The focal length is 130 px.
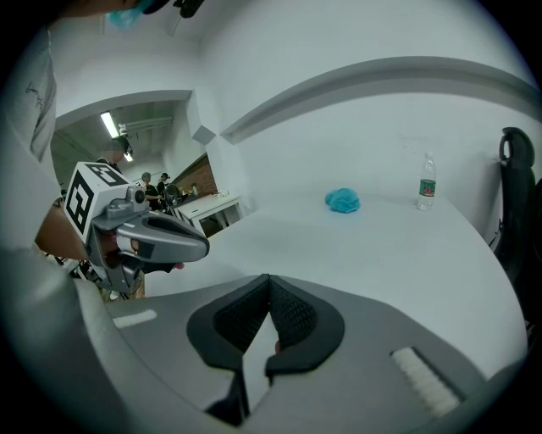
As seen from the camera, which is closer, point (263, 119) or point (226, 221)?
point (263, 119)

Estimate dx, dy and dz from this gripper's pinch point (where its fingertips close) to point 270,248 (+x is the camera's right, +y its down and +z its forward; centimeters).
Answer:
(0.2, 5.4, 28.6)

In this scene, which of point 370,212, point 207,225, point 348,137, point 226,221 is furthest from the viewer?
point 207,225

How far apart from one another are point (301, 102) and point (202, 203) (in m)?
1.41

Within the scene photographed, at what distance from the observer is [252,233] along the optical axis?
505 mm

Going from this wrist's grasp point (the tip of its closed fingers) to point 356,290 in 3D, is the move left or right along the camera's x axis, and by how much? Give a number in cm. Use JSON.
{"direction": "right", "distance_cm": 17.0}

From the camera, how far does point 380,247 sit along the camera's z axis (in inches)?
10.76

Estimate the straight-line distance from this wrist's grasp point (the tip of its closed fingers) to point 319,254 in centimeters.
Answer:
25.7

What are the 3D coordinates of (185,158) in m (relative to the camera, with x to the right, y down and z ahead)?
(-1.930, -1.250, 2.422)

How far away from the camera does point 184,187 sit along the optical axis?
3.59 meters

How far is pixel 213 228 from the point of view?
2674 mm

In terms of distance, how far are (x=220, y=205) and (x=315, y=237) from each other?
1.01 m

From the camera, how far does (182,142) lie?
226.6 centimetres

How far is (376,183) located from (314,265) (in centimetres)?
72.3

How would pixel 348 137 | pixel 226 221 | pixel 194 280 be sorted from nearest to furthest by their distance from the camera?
pixel 194 280
pixel 348 137
pixel 226 221

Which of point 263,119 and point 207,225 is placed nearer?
point 263,119

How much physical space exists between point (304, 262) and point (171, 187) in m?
3.00

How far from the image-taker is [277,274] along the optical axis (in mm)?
292

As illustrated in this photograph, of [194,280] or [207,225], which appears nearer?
[194,280]

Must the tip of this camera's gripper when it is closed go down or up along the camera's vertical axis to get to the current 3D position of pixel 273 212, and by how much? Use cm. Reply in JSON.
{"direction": "up", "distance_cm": 6.6}

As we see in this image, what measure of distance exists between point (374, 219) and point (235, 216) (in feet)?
5.29

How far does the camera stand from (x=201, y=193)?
8.456 ft

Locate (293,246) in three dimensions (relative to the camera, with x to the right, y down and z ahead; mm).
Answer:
(65, 96, 378)

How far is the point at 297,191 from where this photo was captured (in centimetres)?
106.6

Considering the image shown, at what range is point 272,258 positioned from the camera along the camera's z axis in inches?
13.66

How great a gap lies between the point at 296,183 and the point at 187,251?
3.328 feet

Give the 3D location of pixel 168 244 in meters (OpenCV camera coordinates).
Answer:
(-0.111, 0.032, 0.113)
